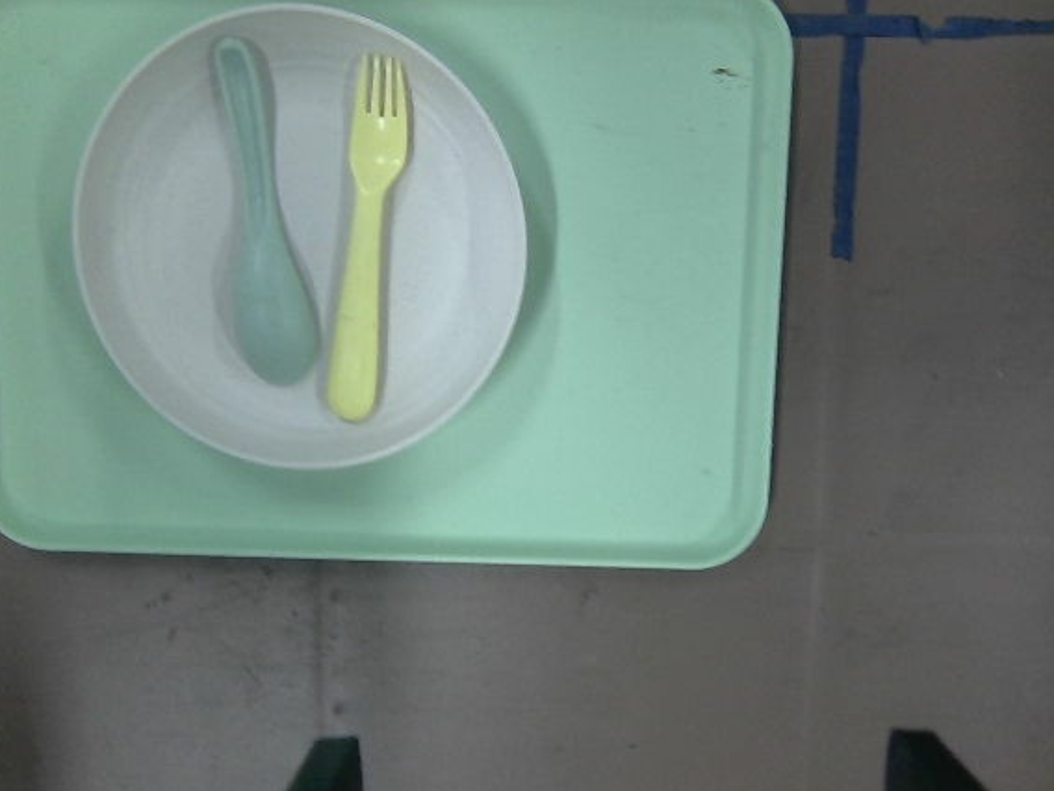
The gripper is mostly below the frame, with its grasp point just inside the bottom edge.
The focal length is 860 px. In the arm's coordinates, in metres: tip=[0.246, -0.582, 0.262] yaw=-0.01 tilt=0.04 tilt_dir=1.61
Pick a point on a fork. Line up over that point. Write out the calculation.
Fork: pixel (379, 138)
Going straight down, the gripper lands at: (582, 523)
Offset right in the picture: about -0.088 m
Offset up in the picture: about 0.178 m
Picture right, in the arm's axes = (cos(yaw), sin(yaw)) = (cos(-0.01), sin(-0.01)) = (1.000, -0.010)
Picture up, in the arm's axes = (-sin(yaw), cos(yaw)) = (0.010, 1.000)
Move = offset right * picture right + offset up * picture up = -0.088 * (1.000, -0.010) + 0.178 * (0.010, 1.000) = (-0.086, 0.179) m
Goal = tip + move = (0.246, -0.582) + (-0.086, 0.179) = (0.160, -0.403) m
Length of the move = sqrt((-0.086)^2 + 0.179^2) = 0.199 m
Lined up already (within 0.02 m)? 0.199 >= 0.02, so no
